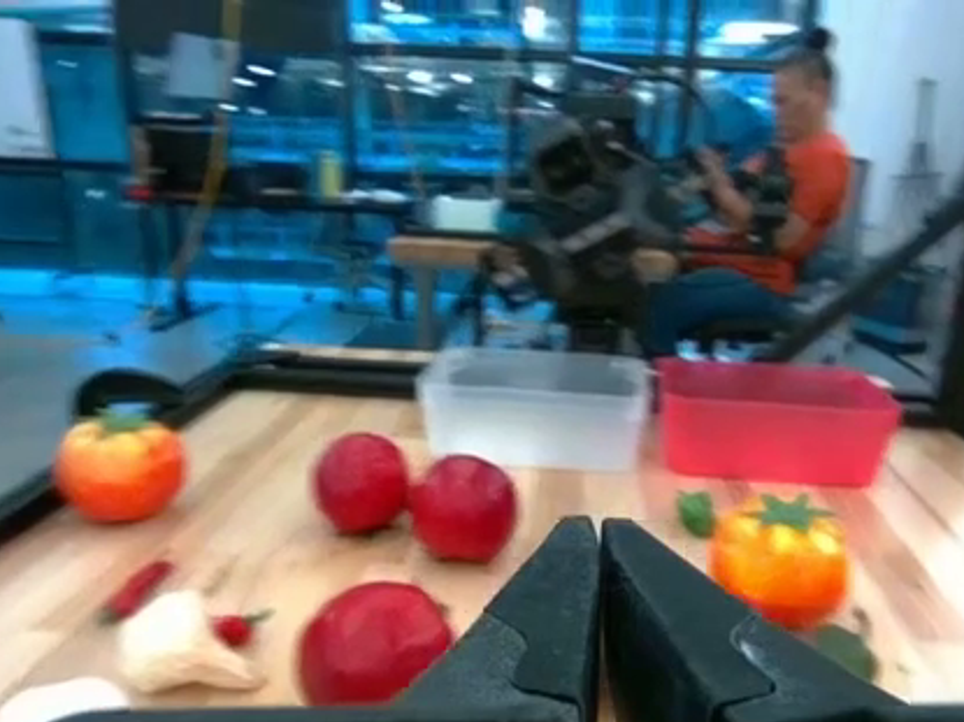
Prompt: Quick one: is the garlic at (173, 651) leftward of the tool tip? Reply YES or NO.
Response: YES

Prompt: Quick one: is the red tomato at (465, 509) leftward of the tool tip? Reply YES or NO.
Response: YES

Prompt: Ignoring left-right and up-down, how far ahead of the fingers along the gripper's axis is the garlic at (173, 651)? Report lengths in m.
Response: 0.185 metres

Prompt: To aim at the garlic at (173, 651), must I shift up or down in what my camera sees?
Response: down

Prompt: Give the along-axis distance from the fingertip plane to the red tomato at (465, 509). Report lengths in m.
Response: 0.309 metres

